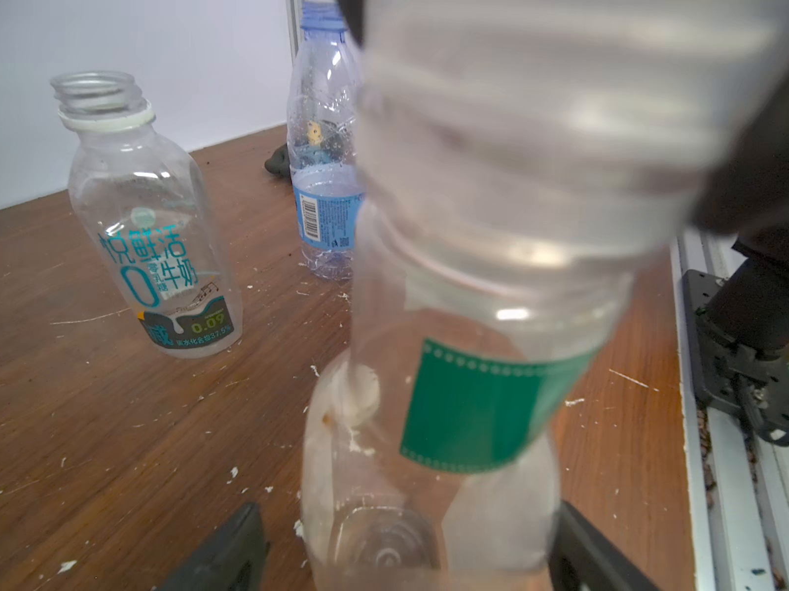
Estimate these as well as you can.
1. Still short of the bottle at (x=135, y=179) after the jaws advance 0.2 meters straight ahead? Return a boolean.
false
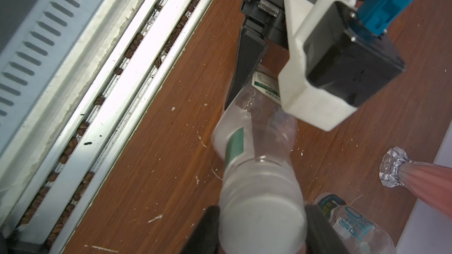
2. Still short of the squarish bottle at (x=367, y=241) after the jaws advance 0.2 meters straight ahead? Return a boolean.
false
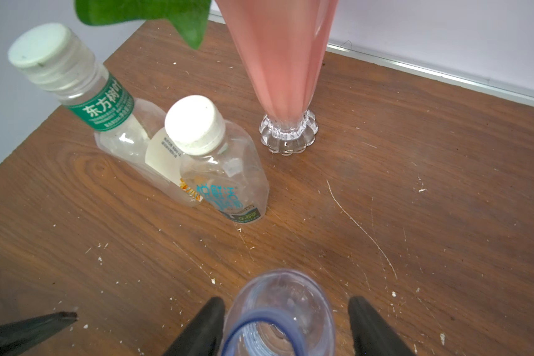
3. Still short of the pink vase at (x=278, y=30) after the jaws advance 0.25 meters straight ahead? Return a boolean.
false
